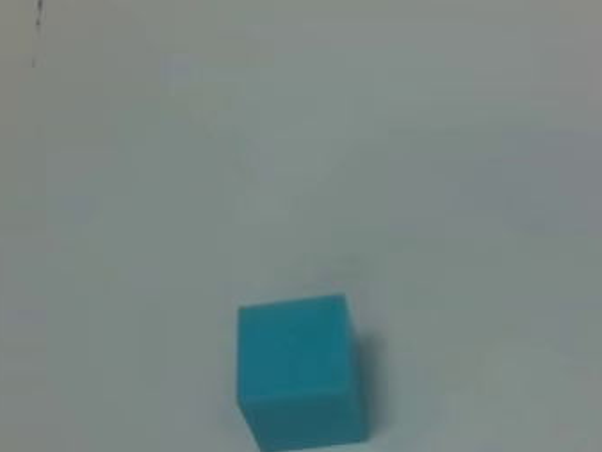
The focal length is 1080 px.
The real-world distance between the point at 175,274 and the point at 102,312 is approximately three centimetres.
Looking through the camera, the point at 360,27 is about fifty-four centimetres away.
The z-distance from the camera to the point at 102,312 is forty-five centimetres.
The segment joining the point at 360,27 and the point at 166,96 has a length of ten centimetres.
Between the point at 175,274 and the point at 166,96, the nearer to the camera turns out to be the point at 175,274.
